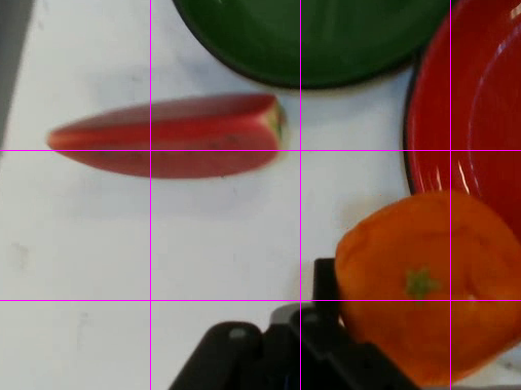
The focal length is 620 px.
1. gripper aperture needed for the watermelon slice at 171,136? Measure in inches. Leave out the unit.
2.0
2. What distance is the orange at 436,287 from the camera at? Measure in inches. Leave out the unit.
6.0
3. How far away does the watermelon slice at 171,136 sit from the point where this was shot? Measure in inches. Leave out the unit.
14.3
